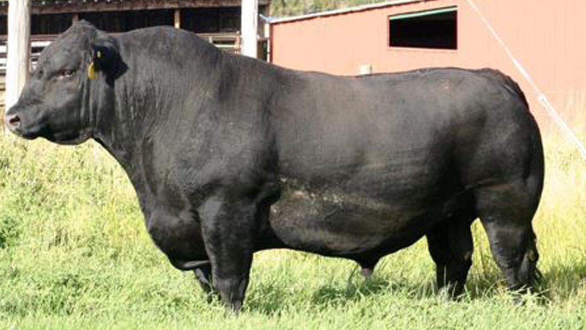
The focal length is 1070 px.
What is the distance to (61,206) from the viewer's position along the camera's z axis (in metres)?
10.5

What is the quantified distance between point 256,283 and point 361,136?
1.65 m

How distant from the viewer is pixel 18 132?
21.4ft

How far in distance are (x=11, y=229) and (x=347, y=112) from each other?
162 inches

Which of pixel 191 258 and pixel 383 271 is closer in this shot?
pixel 191 258

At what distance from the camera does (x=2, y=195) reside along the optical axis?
10.5 m

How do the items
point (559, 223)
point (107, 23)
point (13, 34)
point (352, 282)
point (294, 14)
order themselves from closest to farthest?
point (352, 282), point (559, 223), point (13, 34), point (107, 23), point (294, 14)

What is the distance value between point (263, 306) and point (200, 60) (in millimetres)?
1625

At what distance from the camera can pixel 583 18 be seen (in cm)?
2022

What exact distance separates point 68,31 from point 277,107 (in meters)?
1.39

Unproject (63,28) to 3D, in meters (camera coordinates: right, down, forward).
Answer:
(-6.12, -3.64, 28.56)

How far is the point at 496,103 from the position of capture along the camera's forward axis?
6.90 meters

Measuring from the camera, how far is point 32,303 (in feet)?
21.8

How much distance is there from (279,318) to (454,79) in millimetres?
1973

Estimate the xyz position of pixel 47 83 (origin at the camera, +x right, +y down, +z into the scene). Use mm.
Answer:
(-1500, -496, 6543)

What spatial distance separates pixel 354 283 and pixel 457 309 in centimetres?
136

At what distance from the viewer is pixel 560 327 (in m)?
6.21

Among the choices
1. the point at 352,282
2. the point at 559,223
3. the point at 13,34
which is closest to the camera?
the point at 352,282

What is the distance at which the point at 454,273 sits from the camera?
750 cm

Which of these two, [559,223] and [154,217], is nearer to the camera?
[154,217]

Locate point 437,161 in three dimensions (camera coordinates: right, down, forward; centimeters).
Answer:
(91, -2, 675)

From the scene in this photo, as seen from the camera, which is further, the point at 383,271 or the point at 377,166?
the point at 383,271

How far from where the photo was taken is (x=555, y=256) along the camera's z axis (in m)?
8.75
